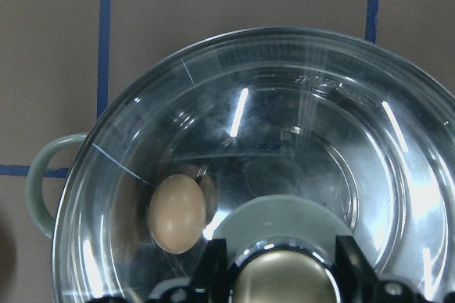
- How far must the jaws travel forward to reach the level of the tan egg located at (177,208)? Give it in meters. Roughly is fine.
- The gripper's remaining advance to be level with the tan egg located at (177,208) is 0.10 meters.
